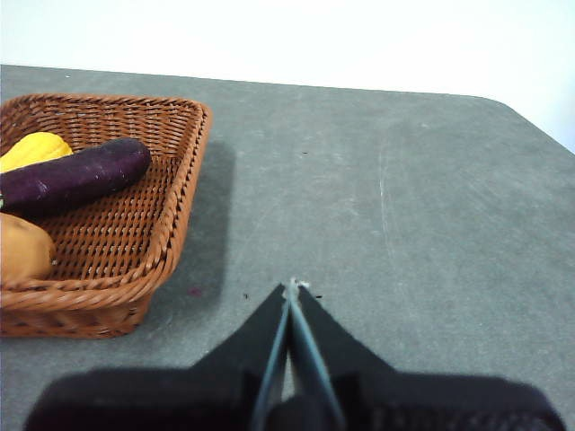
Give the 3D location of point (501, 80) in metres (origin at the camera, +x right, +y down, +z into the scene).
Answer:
(0.370, -0.240, 0.728)

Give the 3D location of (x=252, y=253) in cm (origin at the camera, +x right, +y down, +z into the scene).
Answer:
(-3.5, 3.2, 33.1)

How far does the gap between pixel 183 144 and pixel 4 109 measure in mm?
159

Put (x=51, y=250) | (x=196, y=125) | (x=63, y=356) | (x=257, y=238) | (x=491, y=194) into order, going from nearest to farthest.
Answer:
(x=63, y=356)
(x=51, y=250)
(x=257, y=238)
(x=196, y=125)
(x=491, y=194)

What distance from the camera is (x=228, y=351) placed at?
8.6 cm

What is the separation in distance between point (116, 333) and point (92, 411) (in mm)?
218

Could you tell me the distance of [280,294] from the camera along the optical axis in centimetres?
11.7

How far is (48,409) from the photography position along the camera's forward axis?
0.171ft

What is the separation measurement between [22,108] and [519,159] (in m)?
0.569

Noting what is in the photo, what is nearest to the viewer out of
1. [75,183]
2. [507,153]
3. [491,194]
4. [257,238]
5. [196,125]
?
[75,183]

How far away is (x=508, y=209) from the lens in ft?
1.384

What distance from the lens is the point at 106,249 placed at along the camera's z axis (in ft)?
0.989

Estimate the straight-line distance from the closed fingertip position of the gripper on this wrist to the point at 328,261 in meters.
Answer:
0.200

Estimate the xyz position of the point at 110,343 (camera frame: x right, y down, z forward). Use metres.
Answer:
(-0.112, 0.079, 0.249)

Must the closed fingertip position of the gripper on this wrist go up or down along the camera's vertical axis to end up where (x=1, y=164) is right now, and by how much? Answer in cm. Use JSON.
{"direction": "up", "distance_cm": 6.3}

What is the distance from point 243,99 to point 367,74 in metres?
0.233

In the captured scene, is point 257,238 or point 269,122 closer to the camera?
point 257,238

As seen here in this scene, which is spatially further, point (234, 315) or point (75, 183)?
point (75, 183)

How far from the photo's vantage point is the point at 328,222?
37.8cm

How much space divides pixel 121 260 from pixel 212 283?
6.7cm

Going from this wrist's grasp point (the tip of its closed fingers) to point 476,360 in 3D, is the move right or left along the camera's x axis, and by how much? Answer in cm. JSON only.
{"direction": "right", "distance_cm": 11.7}

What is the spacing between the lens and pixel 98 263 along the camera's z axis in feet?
0.952

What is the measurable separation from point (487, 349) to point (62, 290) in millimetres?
259

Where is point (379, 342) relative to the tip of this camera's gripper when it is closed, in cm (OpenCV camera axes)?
(5.6, 5.9, 13.4)

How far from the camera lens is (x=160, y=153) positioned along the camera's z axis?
1.400ft

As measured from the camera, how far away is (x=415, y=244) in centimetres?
35.9

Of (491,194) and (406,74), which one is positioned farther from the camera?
(406,74)
